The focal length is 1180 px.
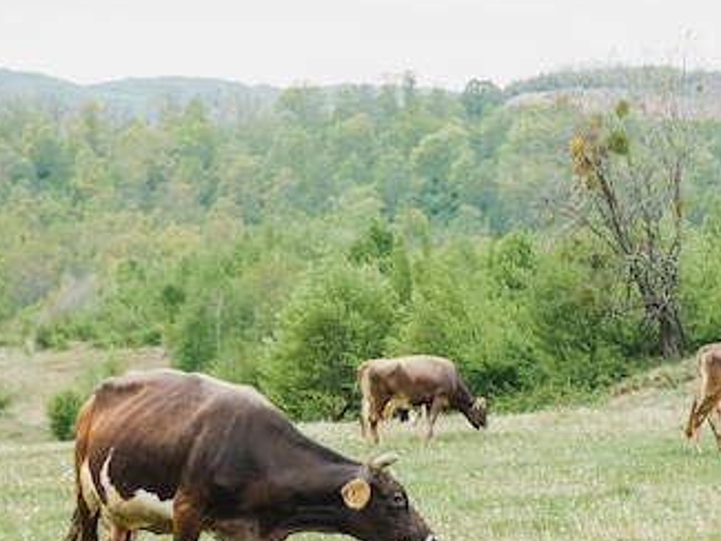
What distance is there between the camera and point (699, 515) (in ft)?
54.3

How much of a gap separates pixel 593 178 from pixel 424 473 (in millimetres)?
30448

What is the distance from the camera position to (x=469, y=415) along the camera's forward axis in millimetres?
31371

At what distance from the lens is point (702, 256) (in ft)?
187

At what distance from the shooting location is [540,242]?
2304 inches

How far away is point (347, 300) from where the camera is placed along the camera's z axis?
60.6 m

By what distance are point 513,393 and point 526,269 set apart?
25.1ft

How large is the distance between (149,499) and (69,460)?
22698 mm

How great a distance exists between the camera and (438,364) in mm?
30689

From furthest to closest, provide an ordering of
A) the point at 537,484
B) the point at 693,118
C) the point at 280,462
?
1. the point at 693,118
2. the point at 537,484
3. the point at 280,462

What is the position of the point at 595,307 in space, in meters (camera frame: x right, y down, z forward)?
(10.71, 1.67, 53.26)

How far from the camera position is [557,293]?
5556 cm

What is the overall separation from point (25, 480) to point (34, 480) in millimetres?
311

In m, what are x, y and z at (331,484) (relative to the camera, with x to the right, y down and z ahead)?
(-0.28, 2.11, 11.69)

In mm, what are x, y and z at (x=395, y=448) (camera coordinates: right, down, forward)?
(860, 4303, 28490)

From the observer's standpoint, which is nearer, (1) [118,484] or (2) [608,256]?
(1) [118,484]

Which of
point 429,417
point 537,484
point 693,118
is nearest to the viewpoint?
point 537,484

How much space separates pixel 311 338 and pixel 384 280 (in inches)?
257

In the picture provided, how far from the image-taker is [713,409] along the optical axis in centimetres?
2370

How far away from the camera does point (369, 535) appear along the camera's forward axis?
11812 mm

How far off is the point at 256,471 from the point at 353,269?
51342 mm

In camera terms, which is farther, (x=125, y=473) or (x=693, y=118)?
(x=693, y=118)

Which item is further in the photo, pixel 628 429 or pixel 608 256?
pixel 608 256
